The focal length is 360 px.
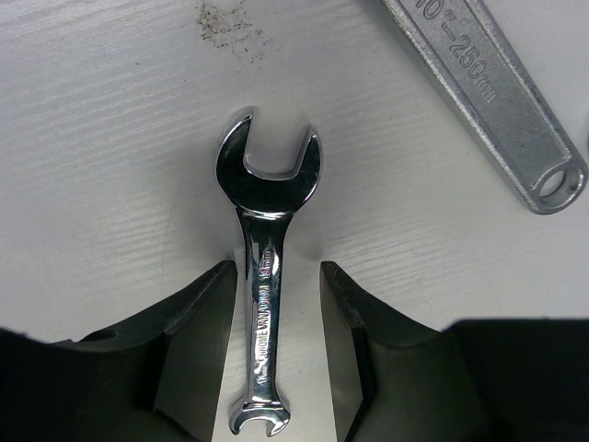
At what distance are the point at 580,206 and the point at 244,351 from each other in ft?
0.557

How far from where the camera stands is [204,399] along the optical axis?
101 millimetres

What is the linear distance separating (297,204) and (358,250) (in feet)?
0.126

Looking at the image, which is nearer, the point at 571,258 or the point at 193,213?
the point at 193,213

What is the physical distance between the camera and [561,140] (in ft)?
0.448

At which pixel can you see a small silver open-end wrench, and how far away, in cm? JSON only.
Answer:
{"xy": [263, 304], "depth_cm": 15.2}

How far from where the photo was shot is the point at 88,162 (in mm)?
117

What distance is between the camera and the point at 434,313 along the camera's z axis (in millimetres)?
183

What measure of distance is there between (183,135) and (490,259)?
0.483 ft

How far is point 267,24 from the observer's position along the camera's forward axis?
10.5 centimetres

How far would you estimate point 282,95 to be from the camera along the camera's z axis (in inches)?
4.56

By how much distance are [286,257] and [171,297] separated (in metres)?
0.059

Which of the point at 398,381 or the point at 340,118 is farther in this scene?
the point at 340,118

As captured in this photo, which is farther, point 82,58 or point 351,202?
point 351,202

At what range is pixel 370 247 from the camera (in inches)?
6.05

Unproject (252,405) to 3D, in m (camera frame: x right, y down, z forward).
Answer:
(-0.020, 0.093, 0.186)

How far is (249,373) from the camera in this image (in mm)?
174

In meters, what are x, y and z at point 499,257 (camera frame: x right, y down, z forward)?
(0.099, 0.014, 0.170)
